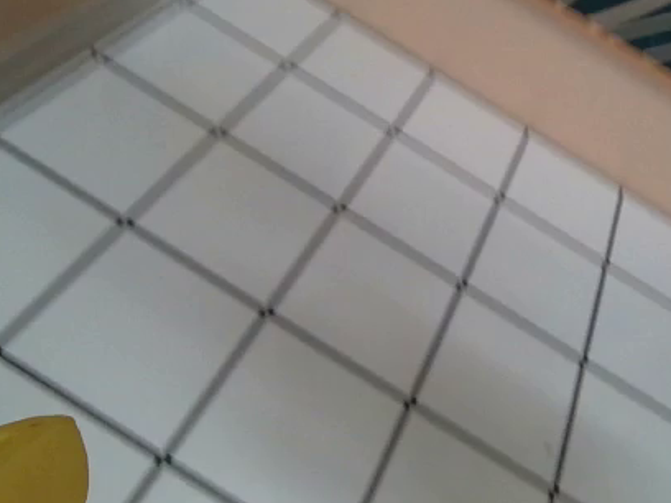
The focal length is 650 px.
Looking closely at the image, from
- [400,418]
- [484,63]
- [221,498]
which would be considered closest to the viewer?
[221,498]

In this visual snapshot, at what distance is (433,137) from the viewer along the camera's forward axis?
0.525m

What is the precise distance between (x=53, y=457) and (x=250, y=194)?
350 millimetres

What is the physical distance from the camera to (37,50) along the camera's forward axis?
450 mm

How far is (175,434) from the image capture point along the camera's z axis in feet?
1.098

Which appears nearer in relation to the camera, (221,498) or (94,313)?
(221,498)

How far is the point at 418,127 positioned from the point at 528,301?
0.168 m

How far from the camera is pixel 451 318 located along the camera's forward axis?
42.9cm

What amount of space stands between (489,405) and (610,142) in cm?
27.7

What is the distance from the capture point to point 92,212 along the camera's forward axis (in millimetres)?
389

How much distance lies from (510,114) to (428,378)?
282 mm

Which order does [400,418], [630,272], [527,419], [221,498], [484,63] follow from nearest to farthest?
[221,498] → [400,418] → [527,419] → [630,272] → [484,63]

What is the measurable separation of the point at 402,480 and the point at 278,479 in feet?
0.224

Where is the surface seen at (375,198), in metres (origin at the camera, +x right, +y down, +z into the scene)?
(0.029, -0.039, 0.468)

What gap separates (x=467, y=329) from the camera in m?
0.429

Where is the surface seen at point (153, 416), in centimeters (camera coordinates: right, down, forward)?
(-9.1, 8.3, 33.7)

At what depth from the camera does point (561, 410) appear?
41.6cm

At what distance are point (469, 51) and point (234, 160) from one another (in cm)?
23.7

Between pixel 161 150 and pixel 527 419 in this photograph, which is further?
pixel 161 150

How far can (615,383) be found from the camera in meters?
0.443

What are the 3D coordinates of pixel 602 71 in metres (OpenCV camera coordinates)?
(0.217, -0.146, 0.507)

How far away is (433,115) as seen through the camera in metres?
0.540

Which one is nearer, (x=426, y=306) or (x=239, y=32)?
(x=426, y=306)
